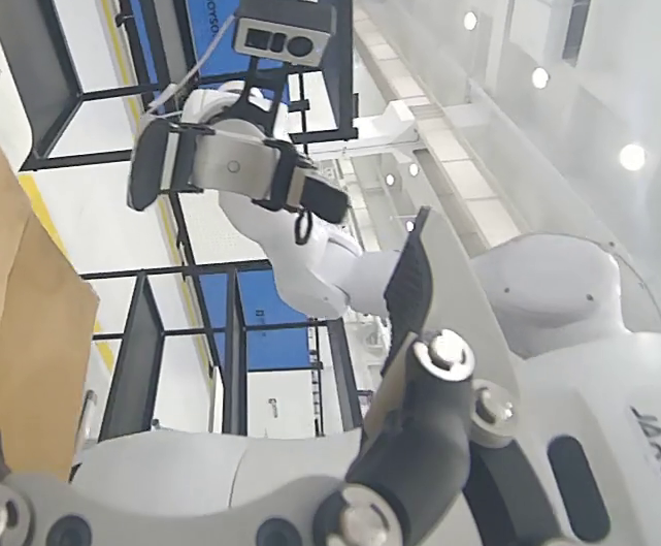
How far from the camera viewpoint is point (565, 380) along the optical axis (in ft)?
1.446

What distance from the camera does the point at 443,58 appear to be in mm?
7023

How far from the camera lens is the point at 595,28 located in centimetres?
601.9

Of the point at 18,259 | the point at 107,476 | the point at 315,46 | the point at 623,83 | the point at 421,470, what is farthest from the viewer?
the point at 623,83

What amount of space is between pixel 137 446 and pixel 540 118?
7.151 meters

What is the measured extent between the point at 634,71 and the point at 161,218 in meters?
5.224

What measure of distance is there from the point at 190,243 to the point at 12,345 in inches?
137.11

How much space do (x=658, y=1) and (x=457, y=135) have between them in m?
2.443

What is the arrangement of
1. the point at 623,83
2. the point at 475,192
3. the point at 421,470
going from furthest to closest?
the point at 475,192 > the point at 623,83 > the point at 421,470

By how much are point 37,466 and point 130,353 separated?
130.3cm

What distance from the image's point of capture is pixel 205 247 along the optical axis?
379.8 cm

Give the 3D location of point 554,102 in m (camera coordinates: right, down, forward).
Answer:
(2.661, -2.061, 6.605)

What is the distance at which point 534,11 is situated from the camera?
6198 millimetres

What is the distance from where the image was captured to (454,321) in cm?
10.3

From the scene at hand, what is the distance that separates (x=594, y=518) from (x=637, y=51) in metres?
6.558

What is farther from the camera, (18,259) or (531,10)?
(531,10)

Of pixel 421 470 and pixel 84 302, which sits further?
pixel 84 302

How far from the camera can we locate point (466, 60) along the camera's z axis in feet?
23.073

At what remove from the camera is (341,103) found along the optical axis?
96.9 centimetres

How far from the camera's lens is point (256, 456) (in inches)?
19.90

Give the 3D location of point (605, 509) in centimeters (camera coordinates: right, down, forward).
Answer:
(16.4, 14.2, 37.2)

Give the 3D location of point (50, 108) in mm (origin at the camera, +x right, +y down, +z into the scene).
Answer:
(-664, -390, 1042)

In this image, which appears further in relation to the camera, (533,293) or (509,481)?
(533,293)
